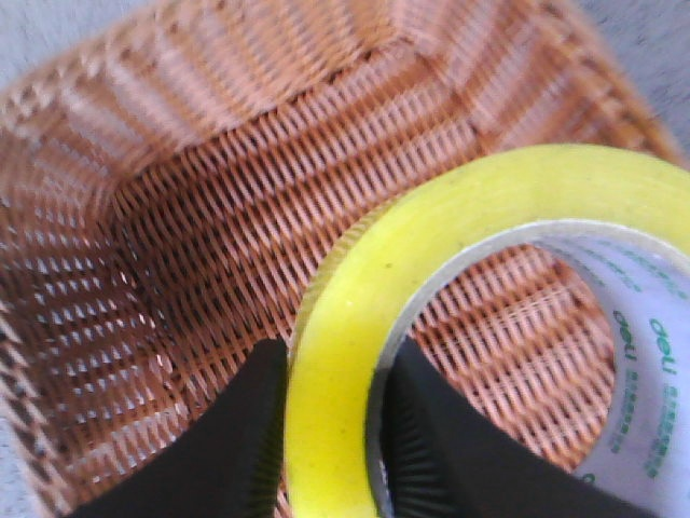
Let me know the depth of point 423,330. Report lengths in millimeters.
237mm, roughly.
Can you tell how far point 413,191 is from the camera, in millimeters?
98mm, roughly.
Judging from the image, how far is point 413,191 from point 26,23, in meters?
Straight line: 0.274m.
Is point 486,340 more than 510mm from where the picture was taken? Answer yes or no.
No.
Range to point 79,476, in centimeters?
Looks like 19.6cm.
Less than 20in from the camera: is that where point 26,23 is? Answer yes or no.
Yes.
